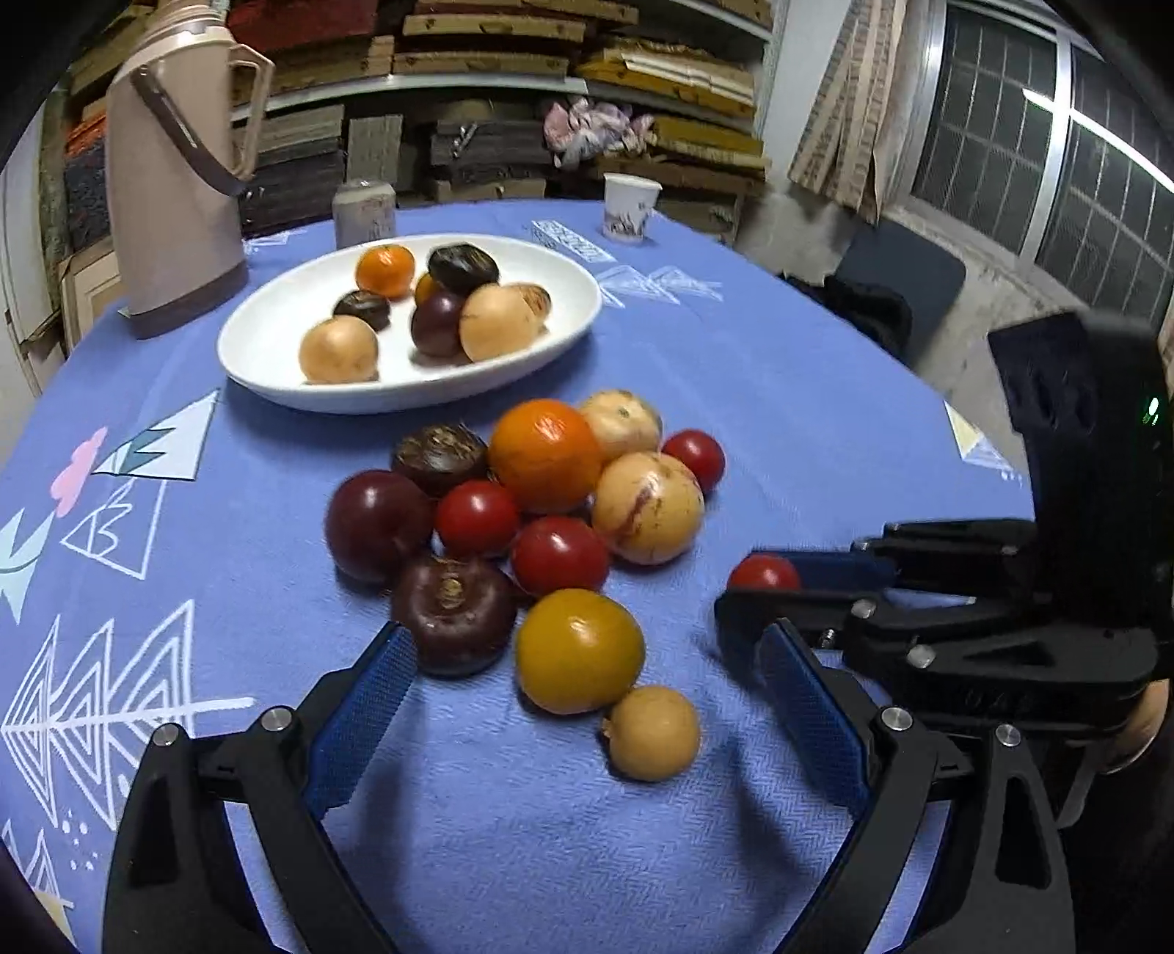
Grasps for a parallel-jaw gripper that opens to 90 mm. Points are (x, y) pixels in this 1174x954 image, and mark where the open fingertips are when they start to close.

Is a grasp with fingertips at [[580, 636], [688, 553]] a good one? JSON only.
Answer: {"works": false, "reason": "finger_hits_object"}

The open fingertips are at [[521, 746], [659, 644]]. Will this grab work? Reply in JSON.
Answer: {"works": true}

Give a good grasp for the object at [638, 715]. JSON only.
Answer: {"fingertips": [[555, 763], [657, 630]]}

